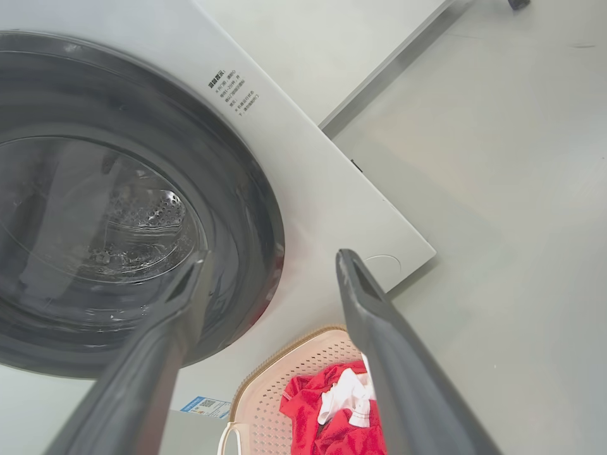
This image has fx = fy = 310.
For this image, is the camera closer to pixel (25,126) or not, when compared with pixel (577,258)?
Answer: Yep
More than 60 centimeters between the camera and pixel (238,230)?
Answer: Nope
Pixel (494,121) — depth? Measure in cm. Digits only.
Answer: 66.9
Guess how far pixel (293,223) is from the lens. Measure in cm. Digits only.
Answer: 44.1
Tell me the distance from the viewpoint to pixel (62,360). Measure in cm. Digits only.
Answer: 45.1
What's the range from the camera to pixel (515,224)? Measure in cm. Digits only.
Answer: 51.8
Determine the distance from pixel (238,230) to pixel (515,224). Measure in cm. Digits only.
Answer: 44.2
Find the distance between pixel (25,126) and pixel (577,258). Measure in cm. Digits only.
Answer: 67.6
